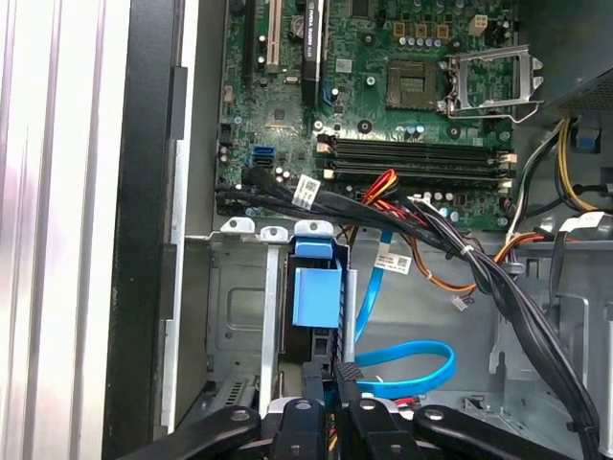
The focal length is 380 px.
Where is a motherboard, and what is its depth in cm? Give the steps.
Location: (337, 88)
Edge pixels: (222, 102), (504, 115)
Apparent size = √((504 - 222)² + (115 - 102)²) = 282 px
Physical size ≈ 22.8 cm
Depth = focal length × physical size / apparent size = 380 × 22.8 / 282 = 30.7 cm
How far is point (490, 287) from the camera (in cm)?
24.4
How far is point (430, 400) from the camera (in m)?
0.322
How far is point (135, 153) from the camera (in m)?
0.155
